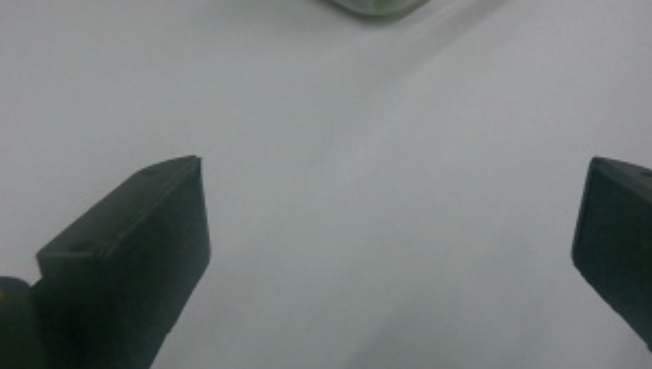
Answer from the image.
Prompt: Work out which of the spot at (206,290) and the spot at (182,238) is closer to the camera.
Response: the spot at (182,238)

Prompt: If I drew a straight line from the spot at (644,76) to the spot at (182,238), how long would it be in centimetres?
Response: ~19.4 cm

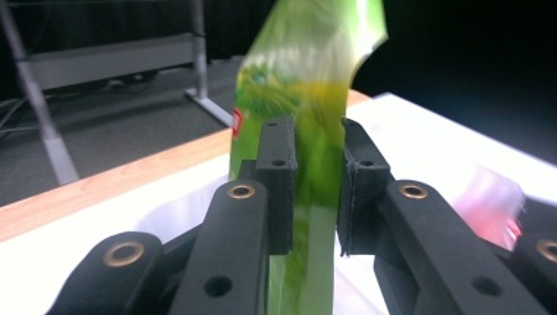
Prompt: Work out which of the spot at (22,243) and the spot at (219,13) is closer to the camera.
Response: the spot at (22,243)

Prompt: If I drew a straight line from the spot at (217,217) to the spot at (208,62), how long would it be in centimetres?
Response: ~241.2 cm

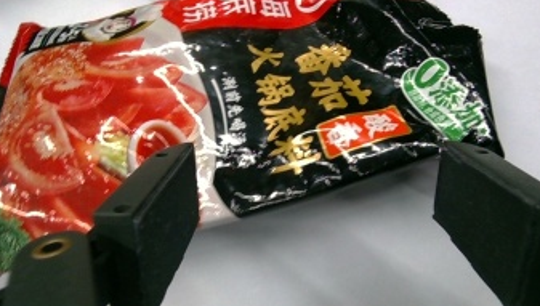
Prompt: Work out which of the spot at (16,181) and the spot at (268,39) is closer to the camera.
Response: the spot at (16,181)

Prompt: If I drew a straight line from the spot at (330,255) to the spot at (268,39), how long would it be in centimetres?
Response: ~10.6 cm

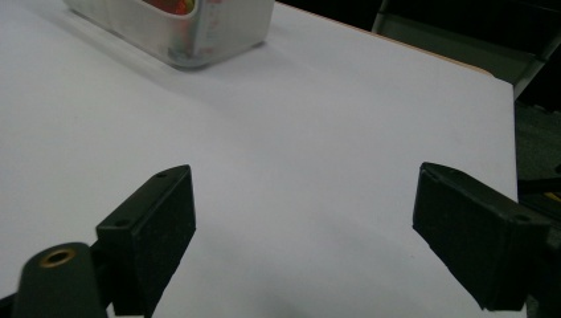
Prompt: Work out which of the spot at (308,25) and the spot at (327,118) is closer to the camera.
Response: the spot at (327,118)

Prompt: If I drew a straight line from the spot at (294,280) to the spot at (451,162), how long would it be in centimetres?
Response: ~16.5 cm

